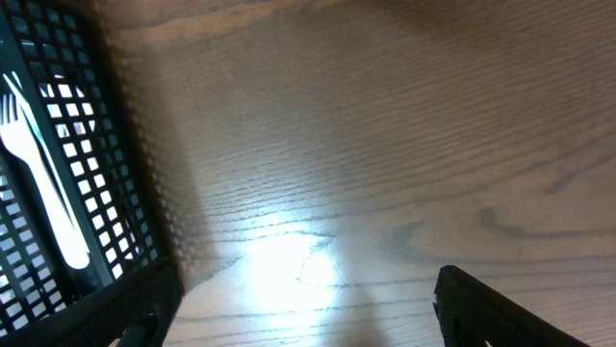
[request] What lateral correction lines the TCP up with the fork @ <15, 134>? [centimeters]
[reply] left 23.8 cm
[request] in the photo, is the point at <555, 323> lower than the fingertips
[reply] yes
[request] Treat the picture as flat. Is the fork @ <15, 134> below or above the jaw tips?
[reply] above
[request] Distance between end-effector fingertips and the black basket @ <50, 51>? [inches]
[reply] 8.5 in
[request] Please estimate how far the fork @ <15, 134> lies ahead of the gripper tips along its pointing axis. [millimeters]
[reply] 169 mm
